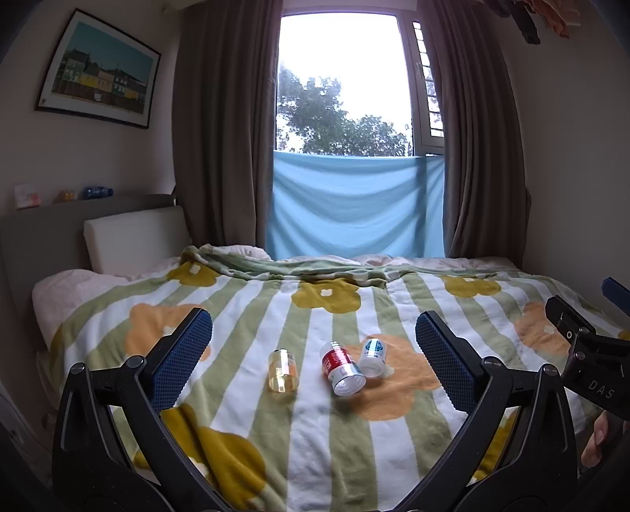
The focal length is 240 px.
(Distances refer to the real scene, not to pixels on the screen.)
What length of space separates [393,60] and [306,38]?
1.932 ft

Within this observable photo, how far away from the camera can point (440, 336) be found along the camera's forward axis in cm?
8.5

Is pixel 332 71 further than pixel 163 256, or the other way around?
pixel 332 71

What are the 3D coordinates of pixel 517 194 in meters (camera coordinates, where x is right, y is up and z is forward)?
(1.212, 0.285, 1.048)

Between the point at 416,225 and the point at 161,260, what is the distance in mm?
1440

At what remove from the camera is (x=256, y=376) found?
0.46 m

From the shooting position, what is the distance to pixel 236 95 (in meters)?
1.09

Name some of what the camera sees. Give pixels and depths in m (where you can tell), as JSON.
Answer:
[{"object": "white pillow", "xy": [134, 240], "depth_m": 0.851}, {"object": "blue cloth", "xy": [354, 205], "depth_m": 1.395}, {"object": "clear yellow cup", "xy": [282, 371]}, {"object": "blue logo", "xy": [374, 346], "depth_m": 0.484}, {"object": "red-labelled cup", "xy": [341, 368], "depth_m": 0.422}]

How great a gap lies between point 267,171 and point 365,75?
0.88m

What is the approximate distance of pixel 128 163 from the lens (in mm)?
919

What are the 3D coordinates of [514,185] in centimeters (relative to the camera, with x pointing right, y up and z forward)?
(119.5, 33.9, 105.3)

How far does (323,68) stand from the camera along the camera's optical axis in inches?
48.84

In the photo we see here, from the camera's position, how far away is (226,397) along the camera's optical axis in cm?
37.7

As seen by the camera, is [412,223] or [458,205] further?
[412,223]

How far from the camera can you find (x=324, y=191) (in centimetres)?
139.2

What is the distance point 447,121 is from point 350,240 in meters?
0.91

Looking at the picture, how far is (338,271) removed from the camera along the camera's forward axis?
955 millimetres

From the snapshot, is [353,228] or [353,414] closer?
[353,414]
